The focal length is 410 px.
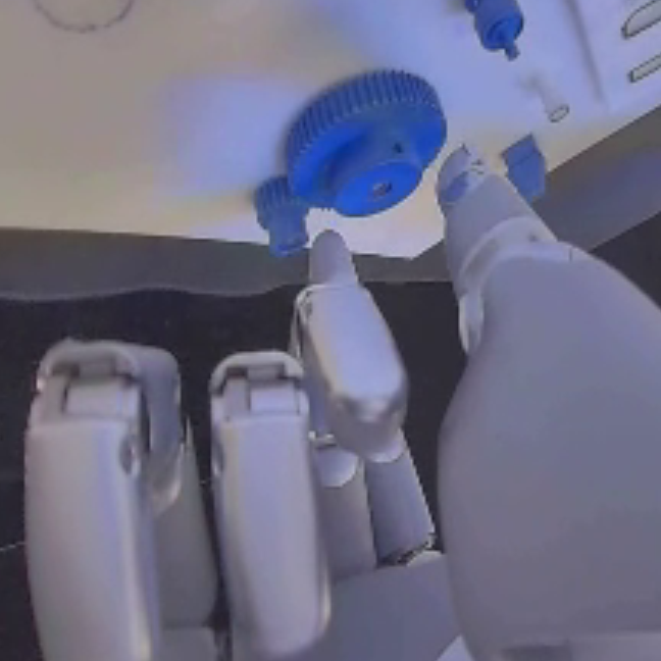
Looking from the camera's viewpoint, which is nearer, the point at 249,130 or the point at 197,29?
the point at 197,29

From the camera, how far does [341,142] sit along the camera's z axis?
0.431 feet

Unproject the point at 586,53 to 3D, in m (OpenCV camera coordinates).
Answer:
(0.098, -0.091, 0.128)

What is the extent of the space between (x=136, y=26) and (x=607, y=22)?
14.4 centimetres

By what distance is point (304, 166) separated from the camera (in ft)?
0.452

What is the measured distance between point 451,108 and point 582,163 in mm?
152

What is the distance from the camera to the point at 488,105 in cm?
15.4

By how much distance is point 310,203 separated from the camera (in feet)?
0.511

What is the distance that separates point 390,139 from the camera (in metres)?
0.133

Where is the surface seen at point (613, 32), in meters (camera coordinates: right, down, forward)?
(0.096, -0.088, 0.108)

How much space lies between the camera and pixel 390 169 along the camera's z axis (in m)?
0.141

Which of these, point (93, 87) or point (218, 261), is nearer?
point (93, 87)

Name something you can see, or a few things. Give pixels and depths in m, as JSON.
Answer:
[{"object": "gear", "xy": [365, 136], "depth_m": 0.131}, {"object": "small blue peg", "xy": [485, 4], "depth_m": 0.093}]

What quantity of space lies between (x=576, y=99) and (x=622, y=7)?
0.222 ft

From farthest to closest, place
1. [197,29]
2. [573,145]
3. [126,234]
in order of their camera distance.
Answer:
[573,145]
[126,234]
[197,29]

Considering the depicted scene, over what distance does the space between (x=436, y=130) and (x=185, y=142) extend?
0.286 ft

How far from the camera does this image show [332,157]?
0.137m

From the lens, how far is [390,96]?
12.3cm
